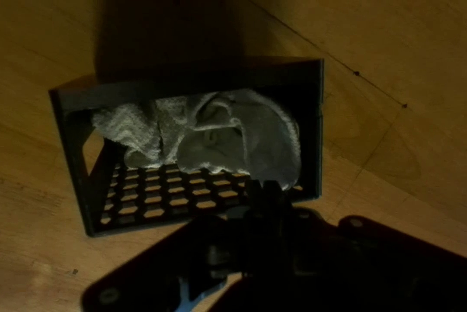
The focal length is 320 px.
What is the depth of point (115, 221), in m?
0.168
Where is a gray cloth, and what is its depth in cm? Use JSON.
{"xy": [272, 143], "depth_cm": 19.0}
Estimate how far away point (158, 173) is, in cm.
23.3
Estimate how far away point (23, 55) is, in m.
0.254
